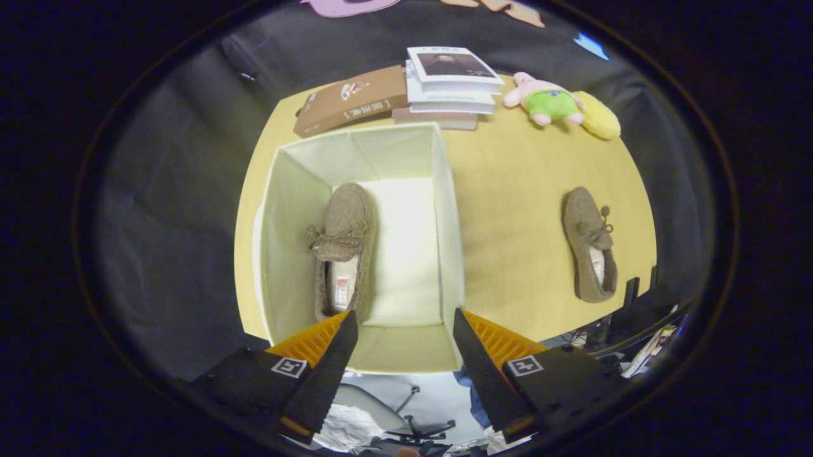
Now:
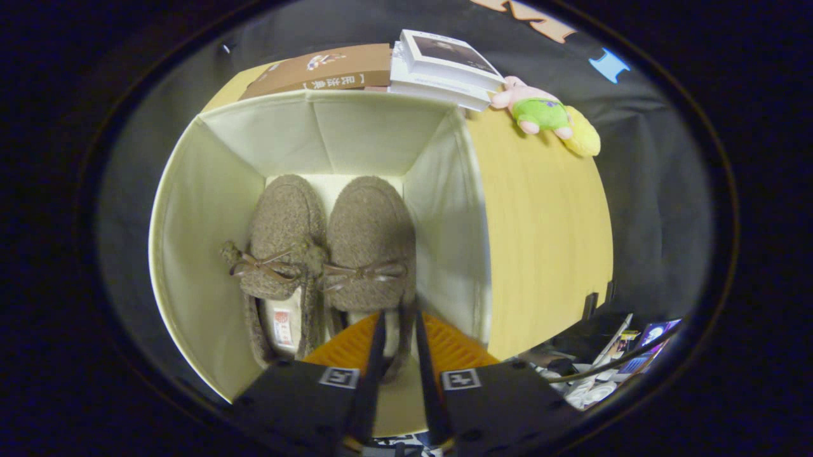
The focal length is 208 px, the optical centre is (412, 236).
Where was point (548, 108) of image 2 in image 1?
[553, 98]
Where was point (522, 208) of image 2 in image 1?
[546, 194]
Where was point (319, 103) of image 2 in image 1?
[357, 136]
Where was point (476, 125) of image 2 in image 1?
[492, 126]
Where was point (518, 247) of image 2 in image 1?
[545, 230]
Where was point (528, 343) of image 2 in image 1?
[561, 326]
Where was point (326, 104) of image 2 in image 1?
[362, 136]
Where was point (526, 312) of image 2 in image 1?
[559, 294]
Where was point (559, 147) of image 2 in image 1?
[581, 132]
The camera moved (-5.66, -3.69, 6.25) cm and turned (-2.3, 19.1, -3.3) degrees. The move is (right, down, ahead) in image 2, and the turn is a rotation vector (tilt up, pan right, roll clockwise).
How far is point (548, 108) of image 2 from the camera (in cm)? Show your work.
Match in image 1: (553, 98)
Lens distortion: too large to triangulate
Estimated depth ≈ 27.4 cm
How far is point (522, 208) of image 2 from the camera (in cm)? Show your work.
Match in image 1: (546, 194)
Lens distortion: too large to triangulate
Estimated depth ≈ 32.8 cm
